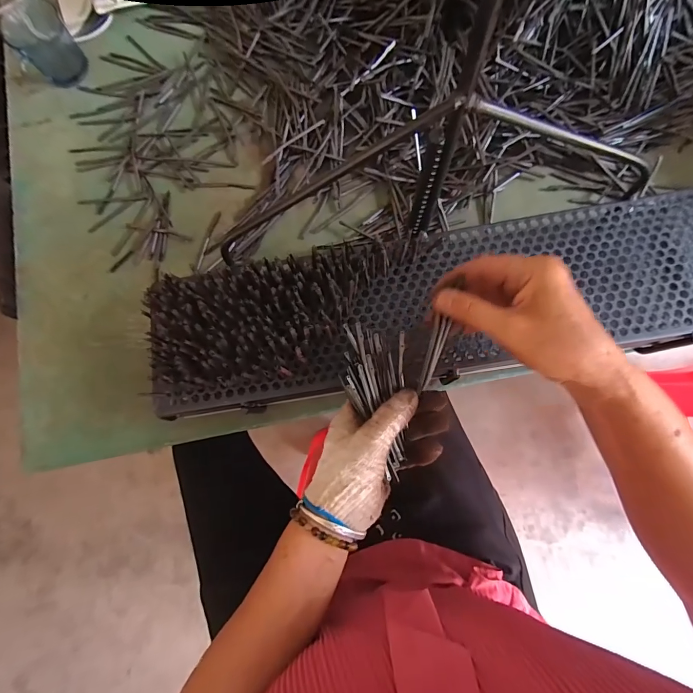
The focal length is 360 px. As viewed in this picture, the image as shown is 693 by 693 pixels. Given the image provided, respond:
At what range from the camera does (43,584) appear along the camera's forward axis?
3.411 ft

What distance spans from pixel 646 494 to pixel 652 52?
0.51m

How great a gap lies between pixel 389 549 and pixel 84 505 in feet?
3.31

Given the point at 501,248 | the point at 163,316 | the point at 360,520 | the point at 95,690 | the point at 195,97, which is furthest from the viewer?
the point at 95,690

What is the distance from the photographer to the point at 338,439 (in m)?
0.29

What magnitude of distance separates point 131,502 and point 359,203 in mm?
1030

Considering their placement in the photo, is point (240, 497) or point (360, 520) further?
point (240, 497)

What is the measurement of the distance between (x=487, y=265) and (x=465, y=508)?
29.8cm

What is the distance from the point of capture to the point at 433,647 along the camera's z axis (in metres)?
0.22

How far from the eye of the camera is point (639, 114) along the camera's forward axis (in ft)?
1.48

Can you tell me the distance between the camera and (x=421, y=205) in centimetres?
32.0

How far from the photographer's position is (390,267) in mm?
371

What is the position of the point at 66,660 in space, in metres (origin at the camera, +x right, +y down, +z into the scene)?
(-0.745, 0.834, 0.942)

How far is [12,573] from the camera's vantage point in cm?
101.4

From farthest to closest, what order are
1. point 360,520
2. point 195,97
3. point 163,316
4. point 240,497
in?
point 240,497
point 195,97
point 163,316
point 360,520

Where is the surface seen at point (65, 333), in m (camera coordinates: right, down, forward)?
(-0.358, -0.017, 0.452)

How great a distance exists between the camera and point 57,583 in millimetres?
1048

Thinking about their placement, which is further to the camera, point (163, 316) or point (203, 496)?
point (203, 496)

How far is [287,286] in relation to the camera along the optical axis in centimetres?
32.7

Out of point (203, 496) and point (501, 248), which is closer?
point (501, 248)

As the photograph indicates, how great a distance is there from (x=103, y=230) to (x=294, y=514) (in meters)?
0.44

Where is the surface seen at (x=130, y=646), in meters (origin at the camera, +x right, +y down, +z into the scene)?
(-0.590, 0.814, 0.967)

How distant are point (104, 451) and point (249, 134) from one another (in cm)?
45.2
